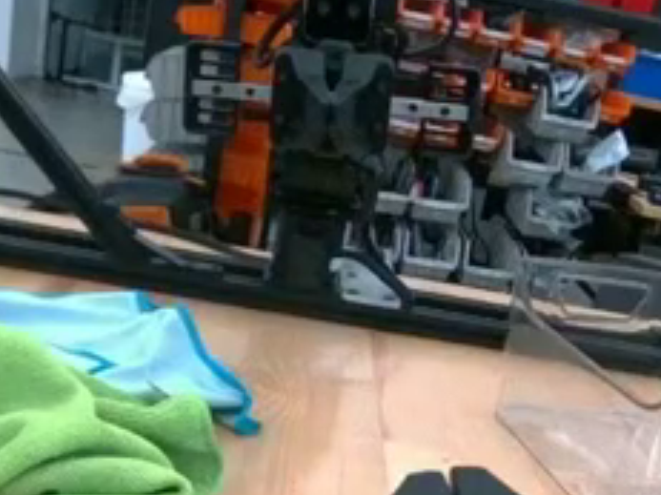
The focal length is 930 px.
Tell which is farther away: the point at (579, 78) or the point at (310, 413). -> The point at (579, 78)
Compare the depth of the point at (316, 307) and the point at (562, 67). Which is farther? -> The point at (562, 67)
Give me the range from the camera to the point at (559, 233). Use meters. -> 2.41m
In three-dimensional space, how far apart are the point at (316, 307) and the point at (579, 78), in meters? -> 1.76m
Is the point at (570, 4) less than 5m away from where the picture was taken? -> Yes
For this image, determine the depth of the point at (519, 236). Use meters. -> 2.47m
Judging from the image, how far is the point at (562, 67) from the point at (559, 233), in meters? -> 0.41m
what is distance between the point at (519, 236) and the point at (310, 413)
Use meters. -> 1.97m
